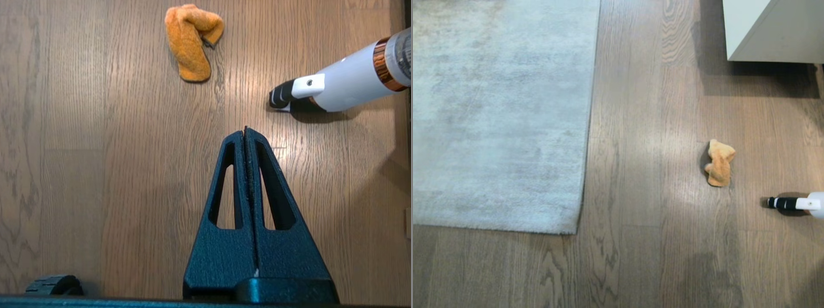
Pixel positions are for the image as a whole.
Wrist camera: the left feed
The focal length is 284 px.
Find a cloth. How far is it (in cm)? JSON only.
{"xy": [191, 41], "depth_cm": 52.5}
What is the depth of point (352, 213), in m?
0.572
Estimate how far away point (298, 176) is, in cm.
57.8
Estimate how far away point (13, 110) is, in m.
0.602
